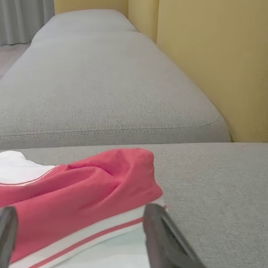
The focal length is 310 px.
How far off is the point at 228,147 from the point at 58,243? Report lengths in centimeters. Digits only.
30.9
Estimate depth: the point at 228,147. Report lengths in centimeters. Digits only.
46.9
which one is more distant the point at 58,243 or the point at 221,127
point at 221,127
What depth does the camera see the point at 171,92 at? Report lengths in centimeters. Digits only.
72.3
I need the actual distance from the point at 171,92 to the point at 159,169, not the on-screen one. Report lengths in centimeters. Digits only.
36.3
